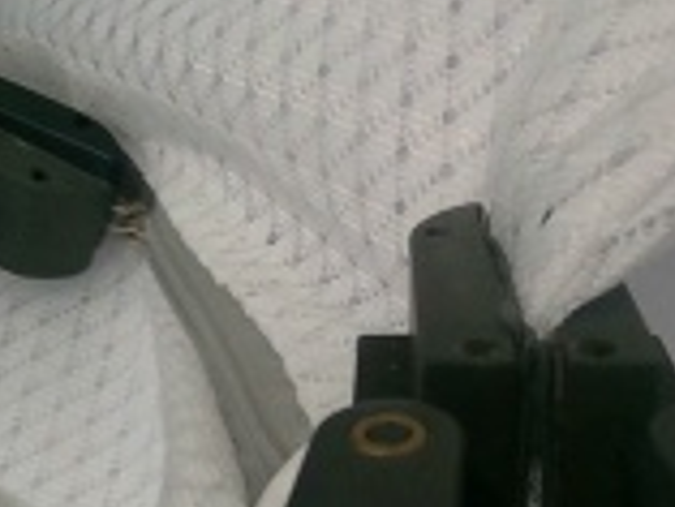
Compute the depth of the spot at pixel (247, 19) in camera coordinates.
around 16.6 cm
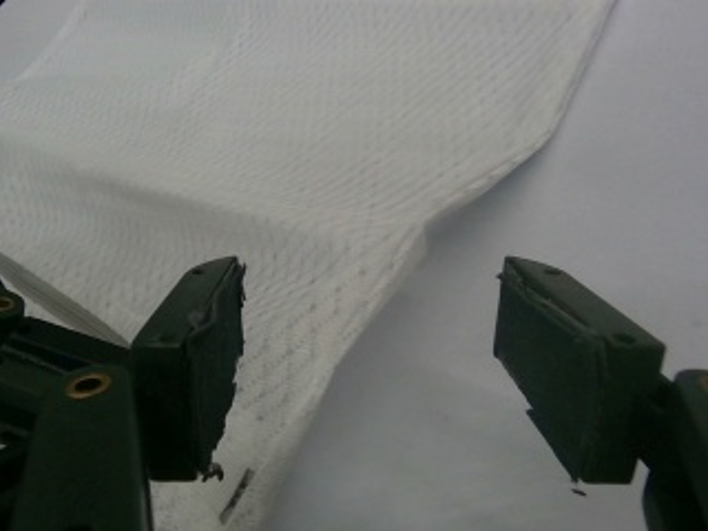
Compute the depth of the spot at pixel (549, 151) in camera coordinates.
around 18.6 cm
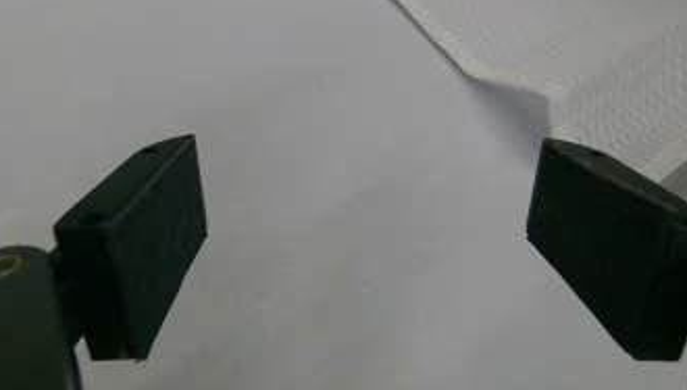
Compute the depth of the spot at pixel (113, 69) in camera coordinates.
around 19.3 cm
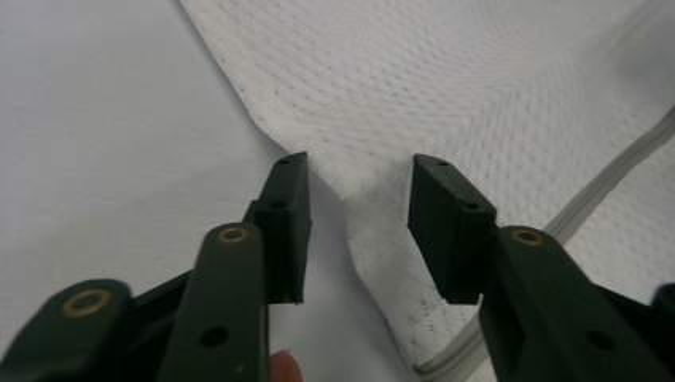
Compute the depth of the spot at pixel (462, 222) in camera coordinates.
around 7.4 cm
